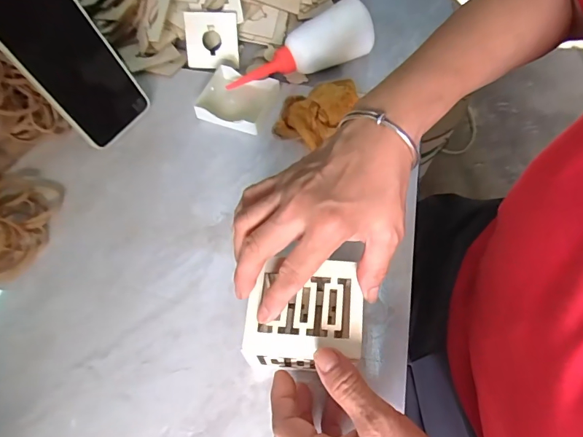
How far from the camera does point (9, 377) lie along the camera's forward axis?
1.139 ft

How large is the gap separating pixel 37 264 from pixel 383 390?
32.6cm

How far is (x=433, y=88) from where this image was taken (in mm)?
257

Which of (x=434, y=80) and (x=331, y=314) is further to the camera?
(x=331, y=314)

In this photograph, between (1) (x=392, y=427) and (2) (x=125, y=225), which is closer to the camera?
(1) (x=392, y=427)

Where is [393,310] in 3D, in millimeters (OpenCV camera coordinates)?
(90, 81, 358)

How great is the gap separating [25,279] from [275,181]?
0.845 feet

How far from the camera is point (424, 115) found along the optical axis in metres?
0.255

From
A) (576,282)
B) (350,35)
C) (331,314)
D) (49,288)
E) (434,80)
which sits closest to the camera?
(576,282)

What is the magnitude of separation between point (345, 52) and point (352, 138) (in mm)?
273

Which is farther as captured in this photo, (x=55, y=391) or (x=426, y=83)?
(x=55, y=391)

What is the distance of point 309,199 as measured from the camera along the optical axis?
25.1 cm

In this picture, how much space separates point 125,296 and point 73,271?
5.8cm

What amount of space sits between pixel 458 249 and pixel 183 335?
0.272 m

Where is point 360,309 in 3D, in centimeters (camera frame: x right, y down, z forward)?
(4.8, 6.4, 28.7)

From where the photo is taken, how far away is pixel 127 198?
0.425m

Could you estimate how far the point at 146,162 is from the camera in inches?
17.70

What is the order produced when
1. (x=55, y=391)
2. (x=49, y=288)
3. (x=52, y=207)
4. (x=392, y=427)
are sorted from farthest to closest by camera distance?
1. (x=52, y=207)
2. (x=49, y=288)
3. (x=55, y=391)
4. (x=392, y=427)

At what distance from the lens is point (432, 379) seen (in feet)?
1.136

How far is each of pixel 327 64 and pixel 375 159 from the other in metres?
0.287

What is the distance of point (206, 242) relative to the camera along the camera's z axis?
39.9 cm

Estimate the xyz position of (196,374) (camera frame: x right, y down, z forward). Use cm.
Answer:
(-7.6, 12.7, 34.3)

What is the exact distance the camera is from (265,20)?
0.542 m
